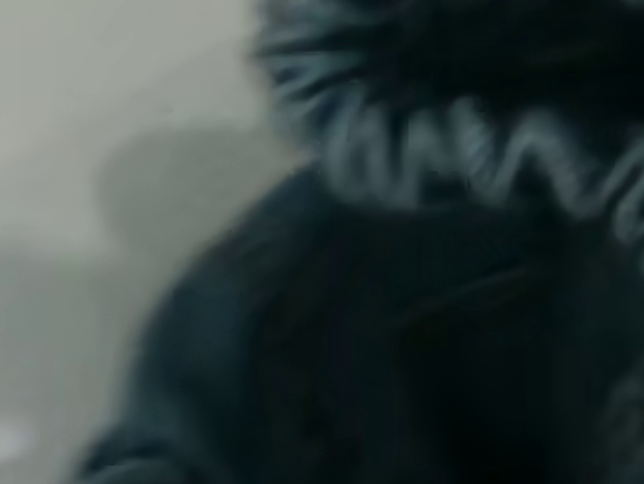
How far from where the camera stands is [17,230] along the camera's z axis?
0.230m

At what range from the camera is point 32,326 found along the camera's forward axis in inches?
8.95

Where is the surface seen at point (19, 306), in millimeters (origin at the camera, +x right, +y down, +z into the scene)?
(-61, 13, 228)

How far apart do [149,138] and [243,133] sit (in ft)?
0.066

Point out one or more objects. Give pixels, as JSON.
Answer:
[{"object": "waistband", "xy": [586, 190]}]

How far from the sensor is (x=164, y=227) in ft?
0.778

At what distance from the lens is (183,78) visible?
0.244 m

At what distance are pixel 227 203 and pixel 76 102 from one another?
0.123 ft

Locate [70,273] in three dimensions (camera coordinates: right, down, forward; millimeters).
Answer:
(-52, 6, 231)

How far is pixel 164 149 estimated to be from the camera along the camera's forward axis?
24.0cm

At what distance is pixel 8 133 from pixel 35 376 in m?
0.050

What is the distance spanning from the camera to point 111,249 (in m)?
0.234

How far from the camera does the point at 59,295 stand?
0.230 metres

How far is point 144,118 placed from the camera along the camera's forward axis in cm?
24.0

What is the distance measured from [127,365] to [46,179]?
0.042 m
